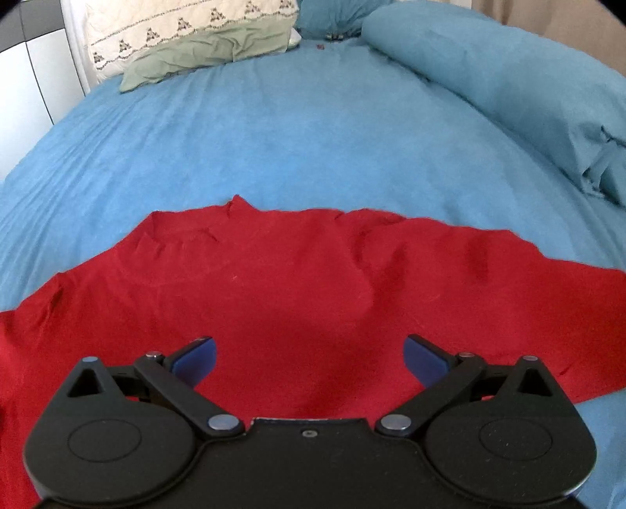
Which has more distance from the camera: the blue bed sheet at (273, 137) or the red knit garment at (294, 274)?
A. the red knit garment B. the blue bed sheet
B
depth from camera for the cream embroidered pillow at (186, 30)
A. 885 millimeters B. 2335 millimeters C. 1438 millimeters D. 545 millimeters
A
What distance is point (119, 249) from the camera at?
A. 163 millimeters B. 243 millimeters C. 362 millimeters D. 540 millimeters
B
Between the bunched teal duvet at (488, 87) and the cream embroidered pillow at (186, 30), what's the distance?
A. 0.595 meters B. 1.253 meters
B
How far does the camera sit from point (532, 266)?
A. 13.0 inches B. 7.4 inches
B
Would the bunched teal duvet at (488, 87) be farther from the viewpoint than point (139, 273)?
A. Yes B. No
A
